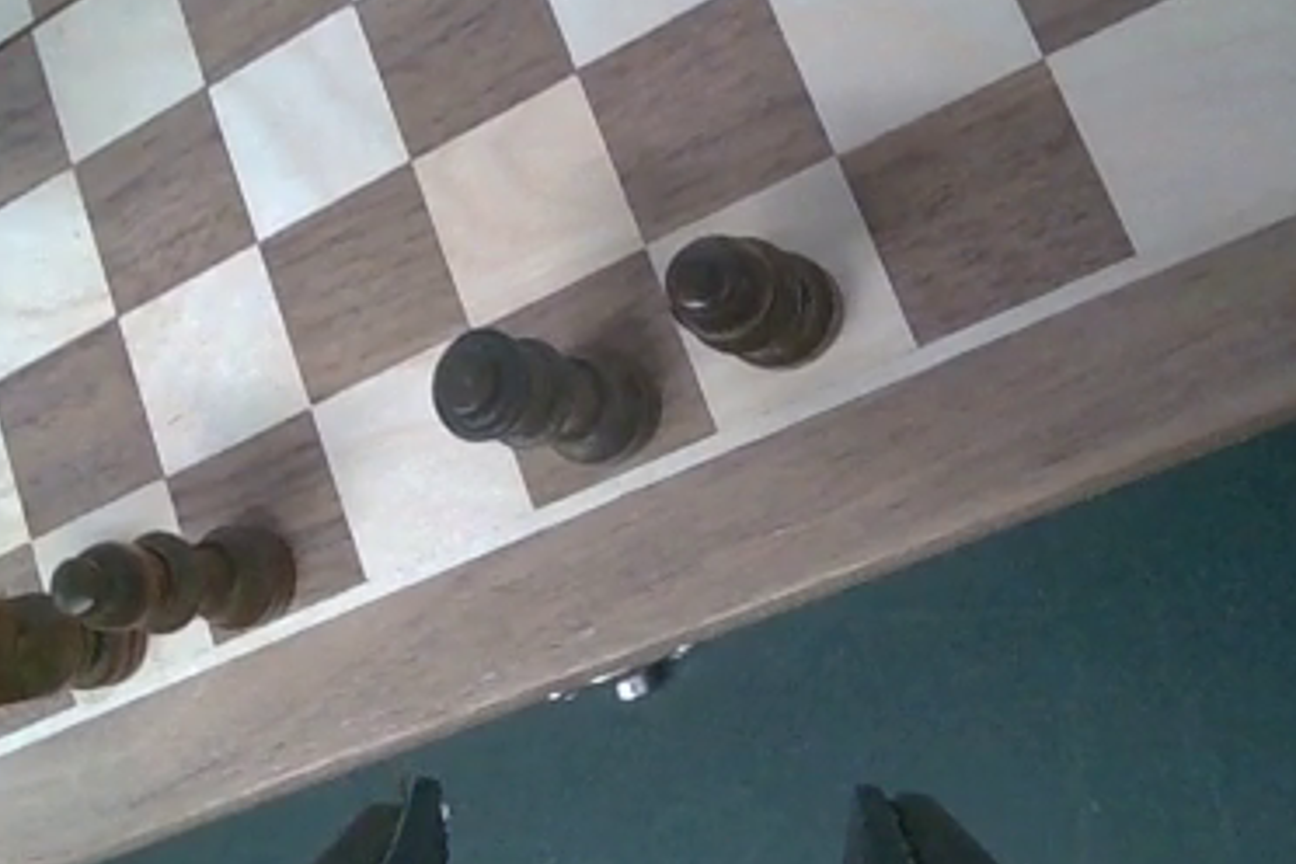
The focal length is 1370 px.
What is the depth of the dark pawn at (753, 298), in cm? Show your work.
True size ≈ 1.3 cm
Endpoints: (732, 353), (773, 249)
Size in pixels = √((773 − 732)² + (353 − 249)²) = 112 px
Depth = focal length × true size / size in pixels = 1370 × 1.3 / 112 = 15.9 cm
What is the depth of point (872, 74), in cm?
19.1
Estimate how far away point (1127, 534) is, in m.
0.20
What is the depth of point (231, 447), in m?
0.22
